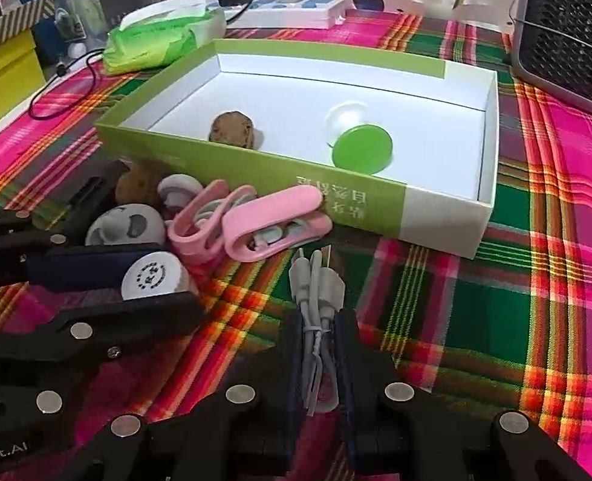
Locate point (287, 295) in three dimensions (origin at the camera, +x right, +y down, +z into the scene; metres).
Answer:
(-0.004, 0.024, 0.160)

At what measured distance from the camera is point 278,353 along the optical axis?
0.097m

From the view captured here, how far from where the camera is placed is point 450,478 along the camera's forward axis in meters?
0.052

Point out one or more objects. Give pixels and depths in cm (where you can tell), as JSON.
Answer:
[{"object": "open green-and-white box", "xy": [256, 178], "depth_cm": 18.1}, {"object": "coiled white cable", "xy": [316, 298]}, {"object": "cap", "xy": [152, 277], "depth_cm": 13.4}]

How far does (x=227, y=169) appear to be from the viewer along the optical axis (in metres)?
0.186

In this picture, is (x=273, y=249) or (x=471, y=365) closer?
(x=471, y=365)

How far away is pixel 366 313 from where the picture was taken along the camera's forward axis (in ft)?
0.492

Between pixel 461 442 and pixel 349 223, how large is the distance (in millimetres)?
123

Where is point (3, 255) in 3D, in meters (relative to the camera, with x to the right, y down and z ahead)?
(-0.112, 0.007, 0.110)

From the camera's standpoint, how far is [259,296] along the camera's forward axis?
0.161 meters

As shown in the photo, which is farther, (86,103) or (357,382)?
(86,103)

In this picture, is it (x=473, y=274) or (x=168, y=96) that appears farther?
(x=168, y=96)

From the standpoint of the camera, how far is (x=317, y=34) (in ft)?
1.263

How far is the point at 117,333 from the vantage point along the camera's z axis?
0.105 m

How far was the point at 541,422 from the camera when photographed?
10.7 cm

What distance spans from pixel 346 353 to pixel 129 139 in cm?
18.6

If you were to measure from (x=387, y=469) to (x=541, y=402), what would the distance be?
0.089 metres

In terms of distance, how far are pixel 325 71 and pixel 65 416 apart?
0.286m
